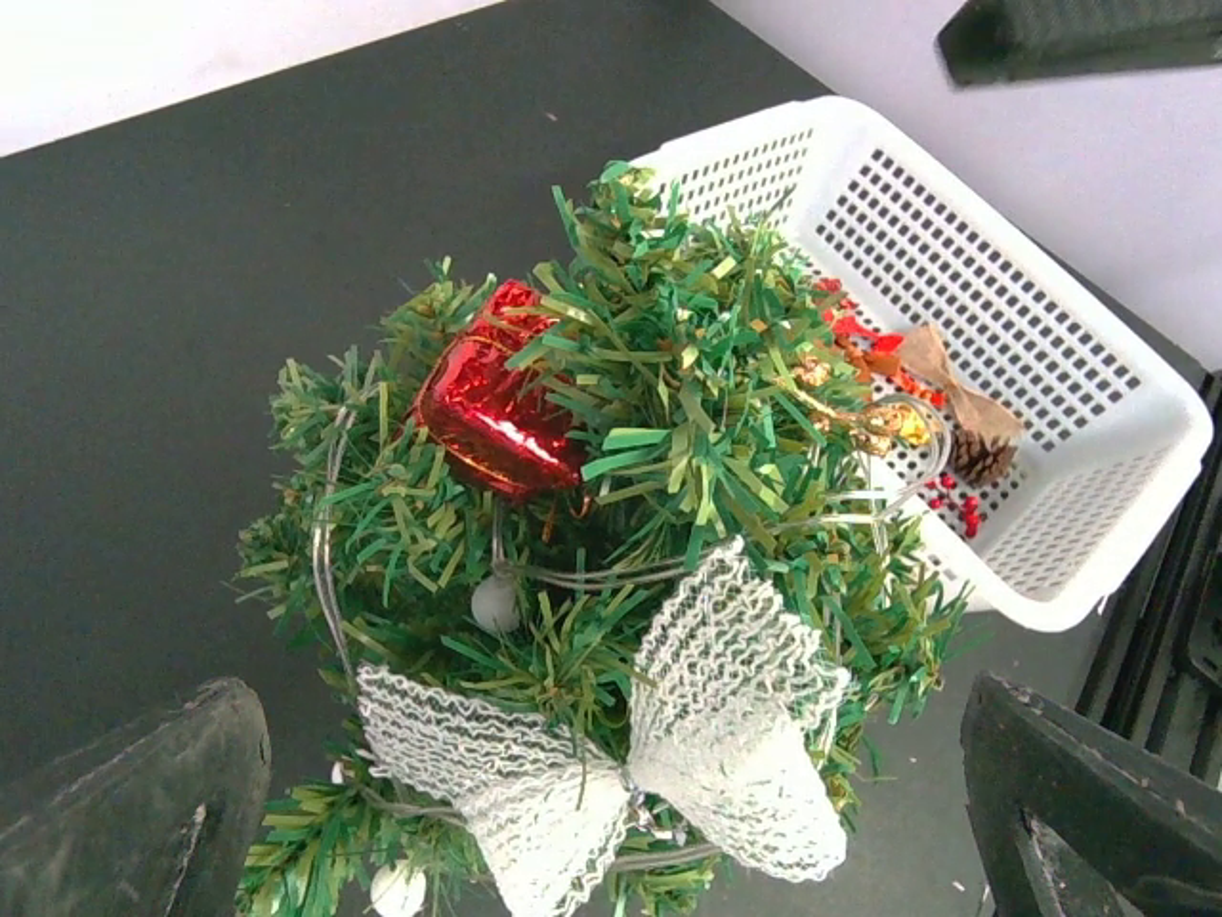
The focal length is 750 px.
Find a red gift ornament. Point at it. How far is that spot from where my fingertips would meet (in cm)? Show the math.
Where the fingertips would meet: pixel (618, 722), depth ≈ 9.6 cm
Red gift ornament: pixel (493, 413), depth ≈ 15.0 cm
Forward = object depth − fingertip depth = 15.0 − 9.6 = 5.4 cm
Right of the fingertips ≈ -2.5 cm
Down from the fingertips ≈ -4.3 cm
Distance = √(forward² + right² + down²) = √(5.4² + (-2.5)² + (-4.3)²) = 7.3 cm
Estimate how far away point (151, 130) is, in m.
0.493
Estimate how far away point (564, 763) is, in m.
0.153
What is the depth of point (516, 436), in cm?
15.2
